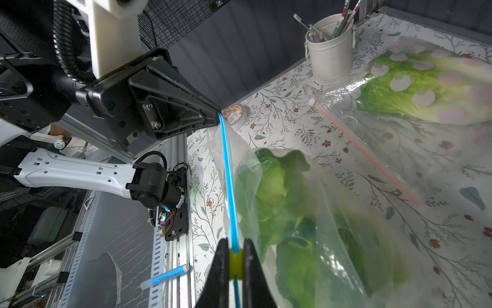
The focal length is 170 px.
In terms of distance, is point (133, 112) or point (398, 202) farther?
point (398, 202)

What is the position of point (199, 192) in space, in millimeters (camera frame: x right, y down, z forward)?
(-107, 108, 479)

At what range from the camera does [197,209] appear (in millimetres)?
455

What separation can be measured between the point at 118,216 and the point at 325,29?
814mm

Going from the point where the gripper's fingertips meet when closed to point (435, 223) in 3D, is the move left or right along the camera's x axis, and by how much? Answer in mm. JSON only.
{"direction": "right", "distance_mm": 281}

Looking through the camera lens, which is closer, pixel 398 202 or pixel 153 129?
pixel 153 129

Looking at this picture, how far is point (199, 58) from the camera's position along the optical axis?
530mm

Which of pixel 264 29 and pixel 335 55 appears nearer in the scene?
pixel 335 55

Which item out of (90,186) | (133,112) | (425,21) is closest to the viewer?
(133,112)

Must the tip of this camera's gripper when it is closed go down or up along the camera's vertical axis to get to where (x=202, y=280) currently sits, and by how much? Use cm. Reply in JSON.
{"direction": "down", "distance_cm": 20.2}

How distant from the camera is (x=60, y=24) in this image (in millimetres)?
128

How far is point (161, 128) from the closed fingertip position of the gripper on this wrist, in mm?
134

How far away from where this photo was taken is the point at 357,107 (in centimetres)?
33.6

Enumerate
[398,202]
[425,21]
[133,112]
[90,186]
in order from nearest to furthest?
[133,112] < [398,202] < [90,186] < [425,21]

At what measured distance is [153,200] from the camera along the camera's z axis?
403 mm

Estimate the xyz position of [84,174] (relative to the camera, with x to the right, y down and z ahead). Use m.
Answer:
(-0.327, 0.046, 0.367)

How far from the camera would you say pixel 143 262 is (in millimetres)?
455

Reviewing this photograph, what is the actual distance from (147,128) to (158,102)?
0.032 meters

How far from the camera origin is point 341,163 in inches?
13.57

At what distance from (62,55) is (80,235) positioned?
78.7cm

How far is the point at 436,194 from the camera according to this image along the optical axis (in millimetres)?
259

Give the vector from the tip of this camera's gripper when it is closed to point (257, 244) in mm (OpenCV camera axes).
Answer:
(16, 27, 59)

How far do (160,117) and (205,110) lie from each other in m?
0.054

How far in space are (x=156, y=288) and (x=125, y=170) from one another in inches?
10.44

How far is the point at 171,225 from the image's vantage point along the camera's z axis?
457mm

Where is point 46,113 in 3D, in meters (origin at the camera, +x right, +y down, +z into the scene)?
(-0.208, -0.037, 0.186)

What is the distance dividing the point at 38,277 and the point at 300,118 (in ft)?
3.348
